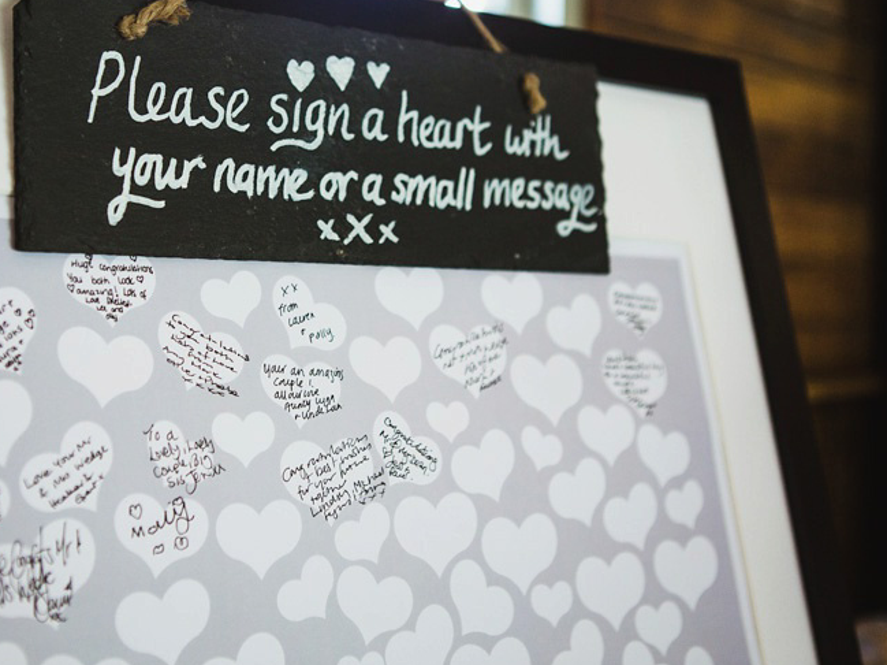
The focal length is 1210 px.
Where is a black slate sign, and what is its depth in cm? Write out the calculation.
Pixel: (293, 141)
Opposite edges: (14, 108), (600, 178)
Apparent size = √((600 − 14)² + (178 − 108)²) = 590 px
Physical size ≈ 24.0 cm
Distance from the camera = focal length × physical size ÷ apparent size = 1210 × 24.0 ÷ 590 = 49.2 cm
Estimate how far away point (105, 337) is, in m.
0.449
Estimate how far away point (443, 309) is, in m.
0.523
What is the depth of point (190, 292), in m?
0.468
